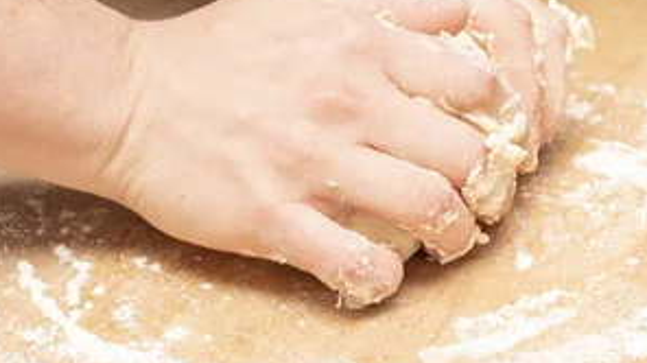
Camera-to-raw dough range in cm? Tell me briefly.
Answer:
103.0 cm.
Say the depth of the surface at 346,55. I need it in cm. Tell me briefly.
Answer:
It's 102.5 cm away.
Depth of the surface at 230,136 from the viewer in cm? Tell me briefly.
Answer:
It's about 101.1 cm away.
If I'm looking through this camera, how far away is the surface at 125,246 in cm? Tell me briefly.
Answer:
105.5 cm.
